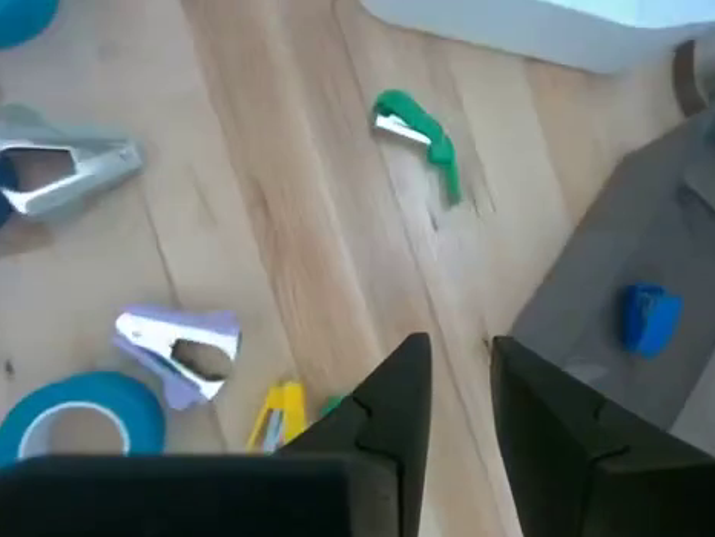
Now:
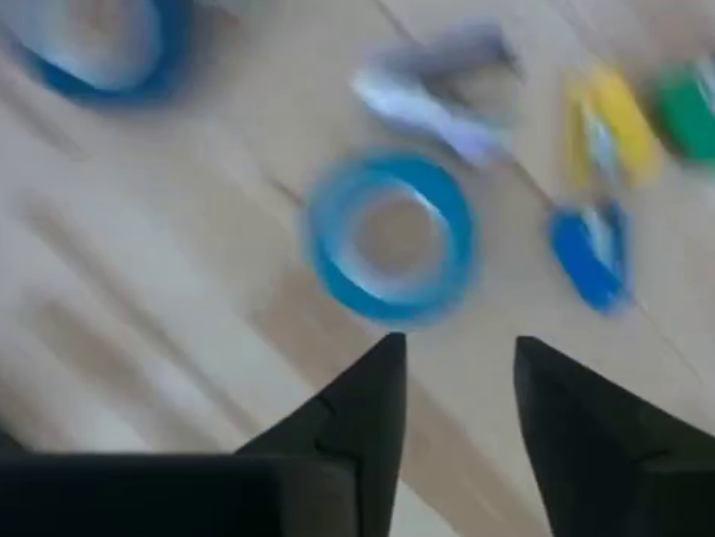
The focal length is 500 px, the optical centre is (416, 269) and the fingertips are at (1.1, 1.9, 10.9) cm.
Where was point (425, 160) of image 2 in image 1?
[146, 386]
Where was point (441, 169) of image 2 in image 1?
[154, 398]
